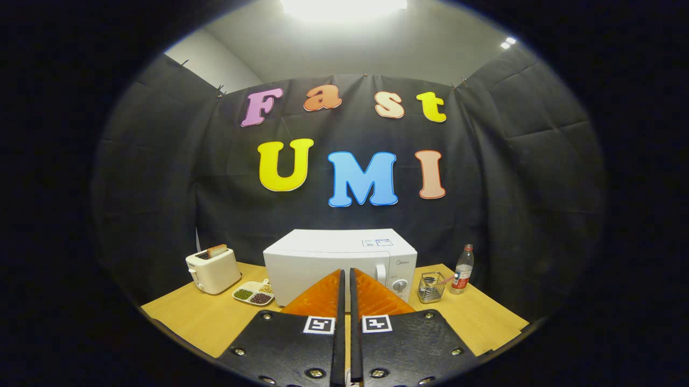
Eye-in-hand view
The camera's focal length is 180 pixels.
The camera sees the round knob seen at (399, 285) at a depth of 387 millimeters.
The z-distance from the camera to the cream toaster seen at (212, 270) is 413 millimeters.
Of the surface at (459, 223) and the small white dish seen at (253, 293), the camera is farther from the surface at (459, 223).
